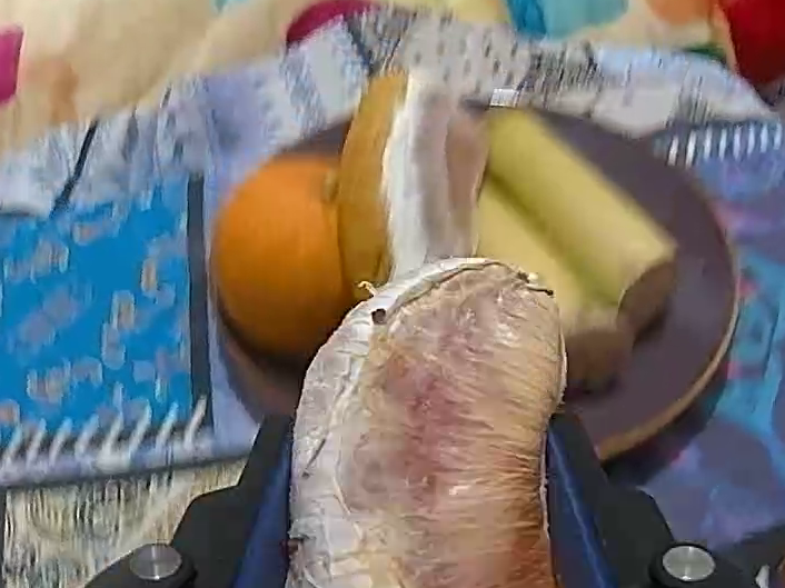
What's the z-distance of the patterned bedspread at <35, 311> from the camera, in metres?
about 0.246 metres
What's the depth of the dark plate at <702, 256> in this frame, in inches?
about 9.7 inches
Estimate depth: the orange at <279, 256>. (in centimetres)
about 19.5 centimetres
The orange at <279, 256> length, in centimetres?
about 6.5 centimetres
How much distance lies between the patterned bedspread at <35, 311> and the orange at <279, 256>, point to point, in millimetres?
about 129 millimetres
